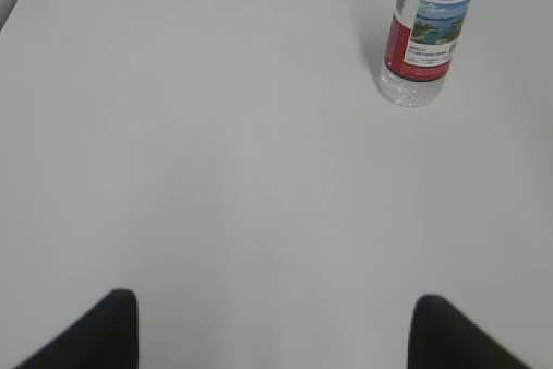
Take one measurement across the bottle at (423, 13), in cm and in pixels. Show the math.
Actual size ≈ 6.4 cm
Opposite edges: (396, 4), (462, 26)
Size in the image = √((462 − 396)² + (26 − 4)²) = 70 px
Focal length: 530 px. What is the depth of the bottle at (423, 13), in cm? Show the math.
Depth = focal length × actual size / size in the image = 530 × 6.4 / 70 = 48.5 cm
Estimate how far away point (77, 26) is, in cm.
65.0
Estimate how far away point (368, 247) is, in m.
0.432
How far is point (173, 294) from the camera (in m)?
0.399
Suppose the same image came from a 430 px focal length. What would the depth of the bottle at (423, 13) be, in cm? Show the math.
Depth = focal length × actual size / size in the image = 430 × 6.4 / 70 = 39.3 cm
